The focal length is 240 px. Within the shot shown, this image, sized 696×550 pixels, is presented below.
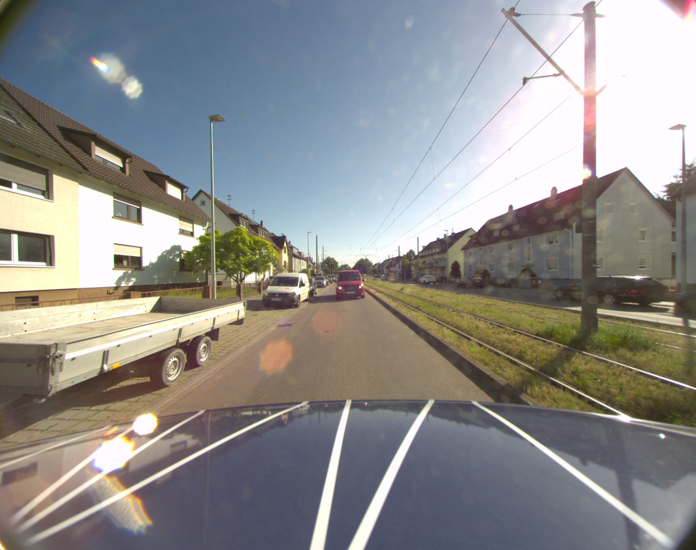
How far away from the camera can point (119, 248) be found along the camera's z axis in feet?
43.4

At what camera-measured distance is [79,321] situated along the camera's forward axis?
420 cm

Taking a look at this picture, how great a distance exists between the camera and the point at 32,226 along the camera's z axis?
9.48 meters

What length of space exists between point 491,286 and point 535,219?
11.9 metres

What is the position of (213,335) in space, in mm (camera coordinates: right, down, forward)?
(-2540, 1073, 4558)

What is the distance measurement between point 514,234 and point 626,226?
10287 mm

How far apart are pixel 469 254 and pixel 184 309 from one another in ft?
155

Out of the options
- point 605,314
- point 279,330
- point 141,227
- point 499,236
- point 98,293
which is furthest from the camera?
point 499,236

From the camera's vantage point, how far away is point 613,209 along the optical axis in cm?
2441

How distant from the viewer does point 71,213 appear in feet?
35.4

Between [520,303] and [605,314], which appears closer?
[605,314]

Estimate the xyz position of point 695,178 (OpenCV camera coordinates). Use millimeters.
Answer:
(23428, -6683, 16552)

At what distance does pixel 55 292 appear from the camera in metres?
10.2

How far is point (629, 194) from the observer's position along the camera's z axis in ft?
79.9

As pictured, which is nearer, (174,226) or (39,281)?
(39,281)

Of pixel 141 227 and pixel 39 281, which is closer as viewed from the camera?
pixel 39 281

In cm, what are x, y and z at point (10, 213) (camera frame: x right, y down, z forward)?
(-1229, -234, 886)

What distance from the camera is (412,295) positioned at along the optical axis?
18155mm

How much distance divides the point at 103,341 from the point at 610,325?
12325 mm

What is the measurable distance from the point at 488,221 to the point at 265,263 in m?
44.4

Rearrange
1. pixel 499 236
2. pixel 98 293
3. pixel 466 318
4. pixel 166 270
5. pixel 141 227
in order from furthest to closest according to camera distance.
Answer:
1. pixel 499 236
2. pixel 166 270
3. pixel 141 227
4. pixel 98 293
5. pixel 466 318

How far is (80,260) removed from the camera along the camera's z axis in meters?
11.2

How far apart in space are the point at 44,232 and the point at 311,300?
12543 millimetres
